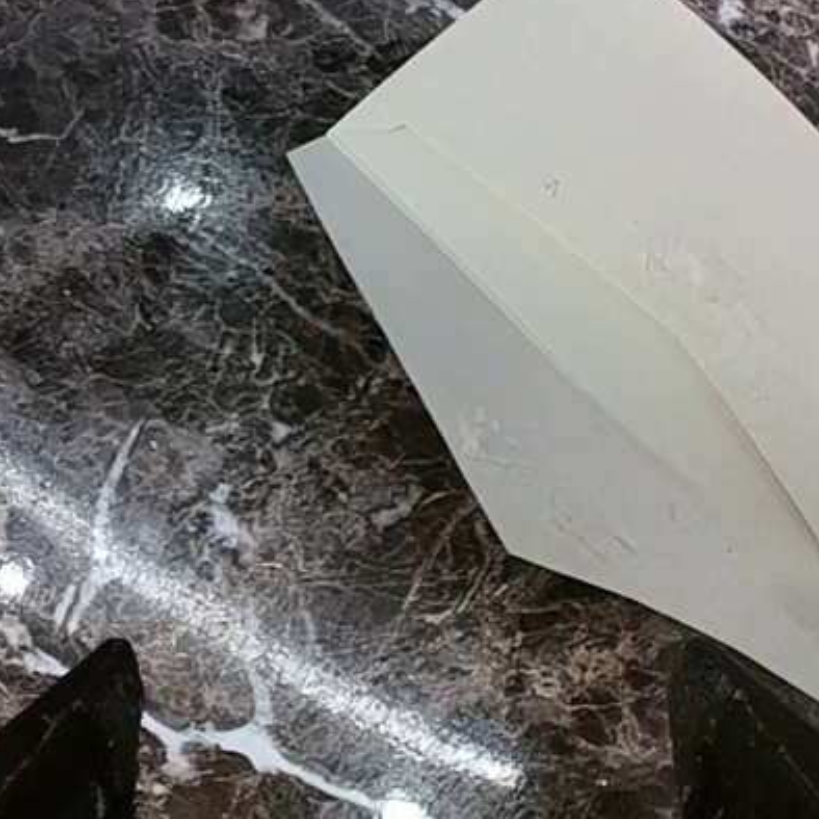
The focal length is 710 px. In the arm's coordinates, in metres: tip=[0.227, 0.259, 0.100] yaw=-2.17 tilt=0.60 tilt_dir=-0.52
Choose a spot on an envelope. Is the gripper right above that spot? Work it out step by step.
Envelope: pixel (716, 398)
Spot straight below the gripper: (425, 569)
Gap right in the picture ~ 0.080 m
Gap up in the picture ~ 0.044 m
Picture right, in the arm's axes = (cos(yaw), sin(yaw)) = (cos(-2.17), sin(-2.17)) = (-0.564, -0.826)
Picture up, in the arm's axes = (-sin(yaw), cos(yaw)) = (0.826, -0.564)
Move = gap right * picture right + gap up * picture up = 0.080 * (-0.564, -0.826) + 0.044 * (0.826, -0.564) = (-0.009, -0.091) m
Goal = tip + move = (0.227, 0.259) + (-0.009, -0.091) = (0.218, 0.168) m
Distance to move = sqrt((-0.009)**2 + (-0.091)**2) = 0.091 m
Lined up (within 0.02 m)? 0.091 >= 0.02, so no
